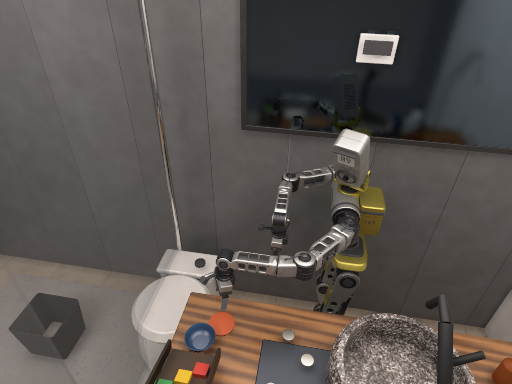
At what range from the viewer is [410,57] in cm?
154.2

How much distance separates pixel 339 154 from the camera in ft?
4.59

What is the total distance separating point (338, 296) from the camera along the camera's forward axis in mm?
1807

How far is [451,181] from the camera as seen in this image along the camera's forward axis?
188.2 centimetres

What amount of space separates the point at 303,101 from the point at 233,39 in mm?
441

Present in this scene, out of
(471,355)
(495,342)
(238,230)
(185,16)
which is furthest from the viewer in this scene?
(238,230)

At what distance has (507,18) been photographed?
4.592ft

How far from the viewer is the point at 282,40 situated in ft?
5.22

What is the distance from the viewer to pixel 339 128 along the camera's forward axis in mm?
1789

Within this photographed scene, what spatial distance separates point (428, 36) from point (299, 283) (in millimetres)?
1753

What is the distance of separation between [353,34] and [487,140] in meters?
0.83

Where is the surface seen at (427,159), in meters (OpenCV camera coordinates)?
(0.891, -0.169, 1.832)

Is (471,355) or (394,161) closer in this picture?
(471,355)

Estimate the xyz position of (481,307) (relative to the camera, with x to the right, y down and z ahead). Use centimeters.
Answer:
(152.8, 78.2, 238.9)

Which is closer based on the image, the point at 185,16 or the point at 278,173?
the point at 185,16

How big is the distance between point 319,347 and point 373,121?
3.520ft

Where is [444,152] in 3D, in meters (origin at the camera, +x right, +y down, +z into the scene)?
(0.959, -0.201, 1.794)

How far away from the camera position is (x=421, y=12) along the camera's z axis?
1.44 m

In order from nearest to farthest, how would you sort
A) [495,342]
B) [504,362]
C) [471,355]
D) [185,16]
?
[471,355], [504,362], [495,342], [185,16]

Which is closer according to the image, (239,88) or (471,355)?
(471,355)

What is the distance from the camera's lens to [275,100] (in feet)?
5.78

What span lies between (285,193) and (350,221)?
13.51 inches

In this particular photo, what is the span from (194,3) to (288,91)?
0.58 metres
